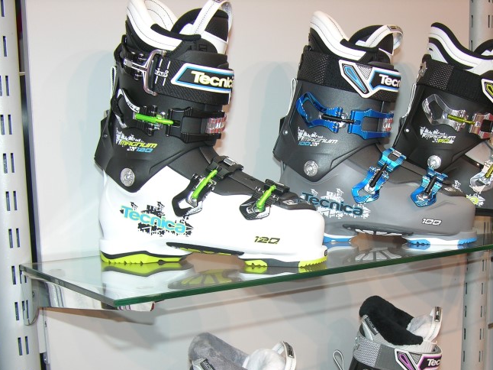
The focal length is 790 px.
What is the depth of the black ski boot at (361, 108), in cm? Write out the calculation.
Edge pixels: (319, 11), (417, 249)
Real size ≈ 39.0 cm
Apparent size = √((417 − 319)² + (249 − 11)²) = 257 px
Depth = focal length × real size ÷ apparent size = 790 × 39.0 ÷ 257 = 119.9 cm
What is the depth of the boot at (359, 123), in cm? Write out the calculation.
Edge pixels: (319, 11), (417, 249)
Real size ≈ 39.0 cm
Apparent size = √((417 − 319)² + (249 − 11)²) = 257 px
Depth = focal length × real size ÷ apparent size = 790 × 39.0 ÷ 257 = 119.9 cm
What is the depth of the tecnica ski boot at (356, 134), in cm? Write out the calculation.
Edge pixels: (318, 11), (415, 248)
Real size ≈ 38.8 cm
Apparent size = √((415 − 318)² + (248 − 11)²) = 256 px
Depth = focal length × real size ÷ apparent size = 790 × 38.8 ÷ 256 = 119.7 cm
